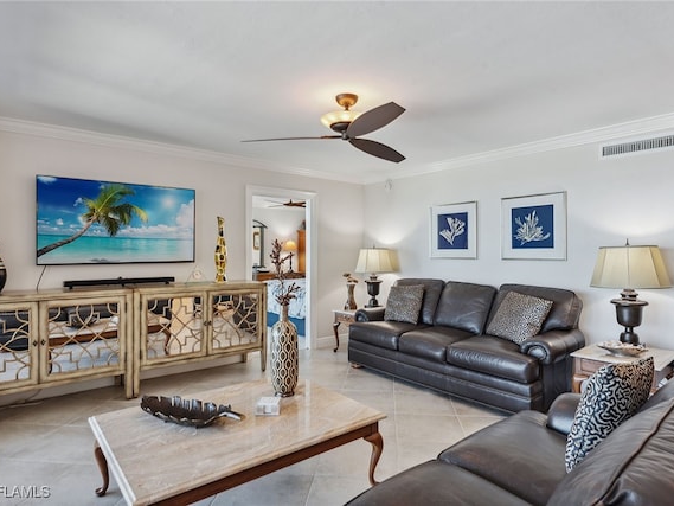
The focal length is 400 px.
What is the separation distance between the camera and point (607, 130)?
3.40m

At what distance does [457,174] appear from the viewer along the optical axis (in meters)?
4.63

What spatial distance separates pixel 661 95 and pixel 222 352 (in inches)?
162

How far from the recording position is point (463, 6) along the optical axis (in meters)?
1.74

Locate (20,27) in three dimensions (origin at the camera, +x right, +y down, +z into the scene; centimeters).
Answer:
(-151, -108, 197)

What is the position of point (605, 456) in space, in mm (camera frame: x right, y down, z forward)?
(608, 460, 892)

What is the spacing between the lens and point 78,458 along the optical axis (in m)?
2.50

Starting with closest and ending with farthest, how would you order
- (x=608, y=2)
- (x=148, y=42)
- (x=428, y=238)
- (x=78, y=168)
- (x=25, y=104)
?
1. (x=608, y=2)
2. (x=148, y=42)
3. (x=25, y=104)
4. (x=78, y=168)
5. (x=428, y=238)

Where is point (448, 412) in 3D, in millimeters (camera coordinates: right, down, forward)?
(887, 1271, 3171)

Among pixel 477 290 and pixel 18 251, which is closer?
pixel 18 251

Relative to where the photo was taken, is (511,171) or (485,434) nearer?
(485,434)

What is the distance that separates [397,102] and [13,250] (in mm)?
3283

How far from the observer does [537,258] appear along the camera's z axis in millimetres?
3919

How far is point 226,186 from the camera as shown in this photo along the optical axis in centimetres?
449

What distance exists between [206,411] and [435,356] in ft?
6.89

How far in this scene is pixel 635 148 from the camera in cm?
330

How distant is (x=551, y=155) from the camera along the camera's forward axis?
3.83 m

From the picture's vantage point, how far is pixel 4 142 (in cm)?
331

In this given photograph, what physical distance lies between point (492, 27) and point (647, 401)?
1.73 metres

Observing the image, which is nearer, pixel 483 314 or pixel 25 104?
pixel 25 104

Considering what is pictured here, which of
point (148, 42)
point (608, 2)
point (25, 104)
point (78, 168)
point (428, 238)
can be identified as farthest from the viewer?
point (428, 238)

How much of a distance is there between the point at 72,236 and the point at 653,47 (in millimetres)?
4336

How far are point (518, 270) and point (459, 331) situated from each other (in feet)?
2.93
